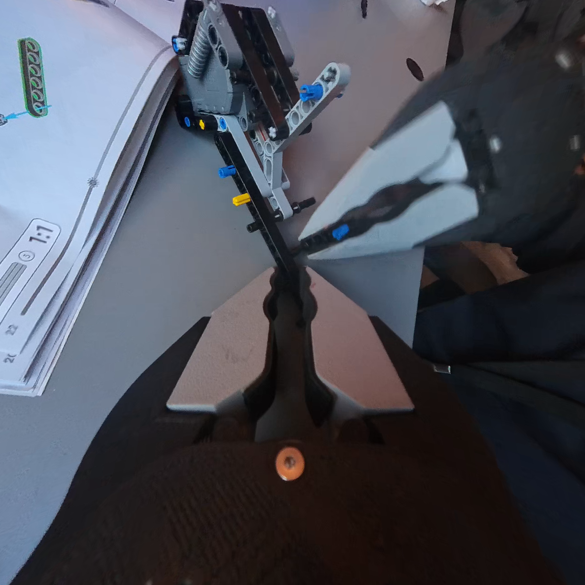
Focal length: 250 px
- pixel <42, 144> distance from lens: 103 mm
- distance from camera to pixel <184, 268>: 132 mm
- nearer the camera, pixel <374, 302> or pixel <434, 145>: pixel <434, 145>
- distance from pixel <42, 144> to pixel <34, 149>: 4 mm
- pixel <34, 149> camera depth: 102 mm
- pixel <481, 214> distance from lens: 142 mm
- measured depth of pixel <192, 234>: 138 mm
